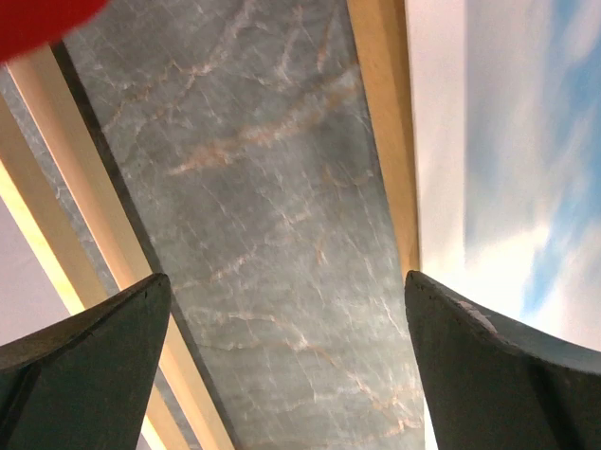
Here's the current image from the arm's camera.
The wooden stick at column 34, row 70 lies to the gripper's left.
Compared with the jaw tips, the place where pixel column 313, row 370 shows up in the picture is lower.
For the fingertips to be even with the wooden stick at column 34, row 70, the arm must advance 64 mm.
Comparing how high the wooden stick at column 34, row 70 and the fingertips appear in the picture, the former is higher.
